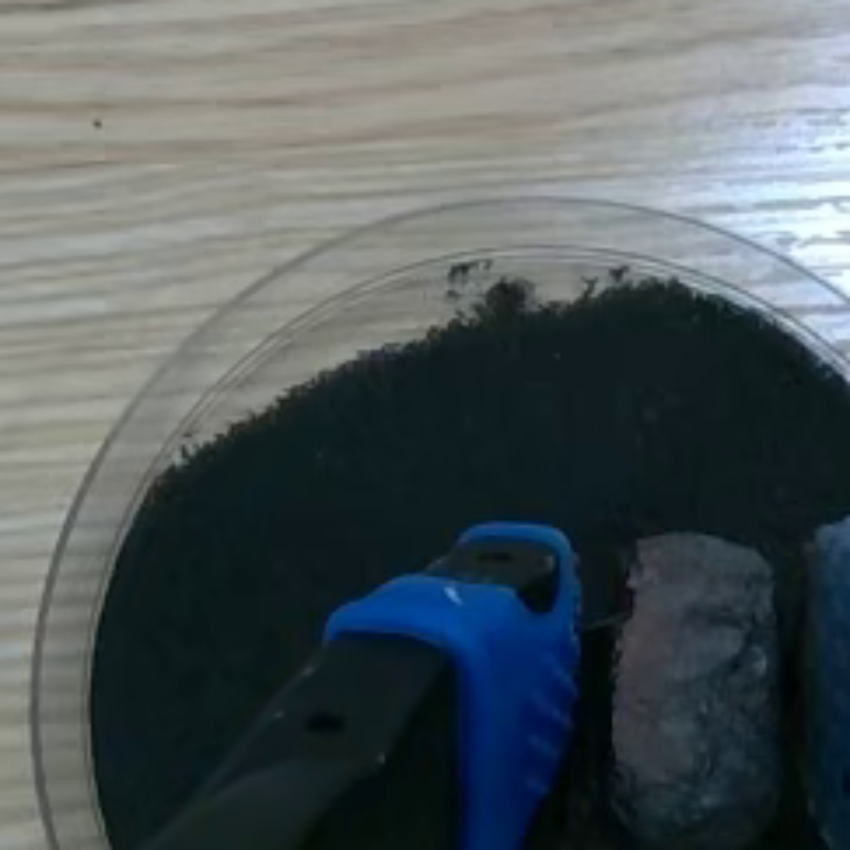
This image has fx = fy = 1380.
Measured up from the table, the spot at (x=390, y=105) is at 0.0 inches.
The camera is 5.2 inches above the table.
